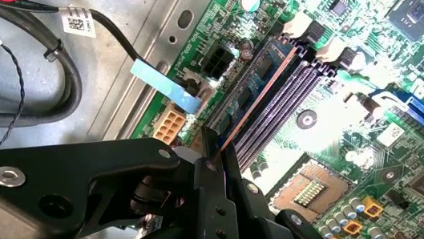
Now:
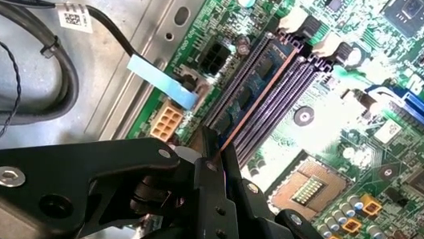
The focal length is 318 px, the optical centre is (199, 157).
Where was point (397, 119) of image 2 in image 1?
[400, 123]
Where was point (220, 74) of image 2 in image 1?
[223, 77]
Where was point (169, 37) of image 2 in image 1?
[172, 40]
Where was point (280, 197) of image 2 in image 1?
[282, 199]
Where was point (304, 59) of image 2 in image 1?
[308, 64]
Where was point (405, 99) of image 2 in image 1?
[409, 103]
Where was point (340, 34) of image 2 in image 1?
[344, 39]
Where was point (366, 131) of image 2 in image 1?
[369, 134]
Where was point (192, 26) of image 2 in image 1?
[196, 30]
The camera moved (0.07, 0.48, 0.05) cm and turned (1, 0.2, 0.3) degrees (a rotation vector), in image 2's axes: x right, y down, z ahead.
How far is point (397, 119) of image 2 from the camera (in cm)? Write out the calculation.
Match in image 1: (400, 123)
Lens distortion: small
Without the rotation = (400, 123) rotated by (-1, -0.2, -0.3) degrees = (398, 128)
Parallax in y = 128 - 119 = 9 px, too small to triangulate
Depth by eye ≈ 18.7 cm
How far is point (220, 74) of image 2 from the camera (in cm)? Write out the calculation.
Match in image 1: (223, 77)
Lens distortion: small
Without the rotation = (223, 77) rotated by (-1, -0.2, -0.3) degrees = (221, 83)
Parallax in y = 83 - 74 = 9 px, too small to triangulate
Depth by eye ≈ 16.3 cm
